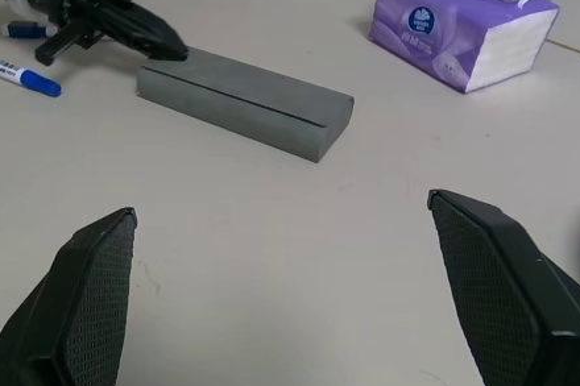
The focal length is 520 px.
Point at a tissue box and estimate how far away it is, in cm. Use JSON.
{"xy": [468, 24], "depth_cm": 40.5}
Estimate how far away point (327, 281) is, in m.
0.277
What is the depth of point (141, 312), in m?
0.256
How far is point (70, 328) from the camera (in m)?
0.084
